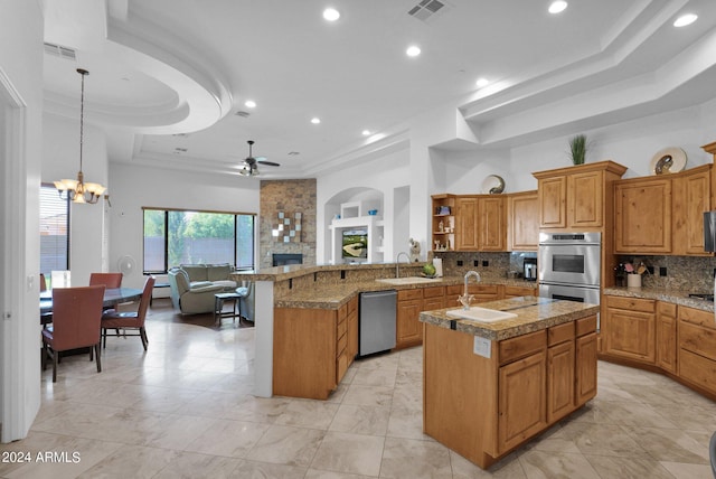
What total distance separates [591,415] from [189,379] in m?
3.79

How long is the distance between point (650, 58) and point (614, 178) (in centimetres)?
138

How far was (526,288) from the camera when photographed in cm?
509

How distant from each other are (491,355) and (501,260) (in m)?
4.17

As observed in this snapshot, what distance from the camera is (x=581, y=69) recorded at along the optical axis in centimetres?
421

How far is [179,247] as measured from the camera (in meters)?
9.62

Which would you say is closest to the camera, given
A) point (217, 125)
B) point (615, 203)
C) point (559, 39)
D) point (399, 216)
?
point (559, 39)

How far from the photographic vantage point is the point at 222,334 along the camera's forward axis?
564cm

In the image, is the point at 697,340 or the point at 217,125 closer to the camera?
the point at 697,340

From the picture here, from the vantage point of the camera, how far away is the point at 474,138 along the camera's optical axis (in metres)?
5.70

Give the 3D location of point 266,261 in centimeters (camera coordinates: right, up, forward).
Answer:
(-267, -64, 1044)

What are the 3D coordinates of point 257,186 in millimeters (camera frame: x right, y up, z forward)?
(-2984, 1584, 10609)

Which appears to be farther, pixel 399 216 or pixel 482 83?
pixel 399 216

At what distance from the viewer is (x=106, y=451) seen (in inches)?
95.8

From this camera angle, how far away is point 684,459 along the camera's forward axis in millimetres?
2391

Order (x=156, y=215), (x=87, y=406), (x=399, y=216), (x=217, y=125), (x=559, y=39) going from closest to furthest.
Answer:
(x=87, y=406) < (x=559, y=39) < (x=217, y=125) < (x=399, y=216) < (x=156, y=215)

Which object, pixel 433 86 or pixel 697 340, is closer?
pixel 697 340

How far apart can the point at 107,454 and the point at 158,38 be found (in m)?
3.75

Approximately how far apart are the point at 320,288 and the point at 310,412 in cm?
150

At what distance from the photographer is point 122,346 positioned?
4.93m

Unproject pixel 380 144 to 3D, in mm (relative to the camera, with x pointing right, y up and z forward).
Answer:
(466, 1919, 7227)

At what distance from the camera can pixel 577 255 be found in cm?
455

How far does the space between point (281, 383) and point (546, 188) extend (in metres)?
4.20
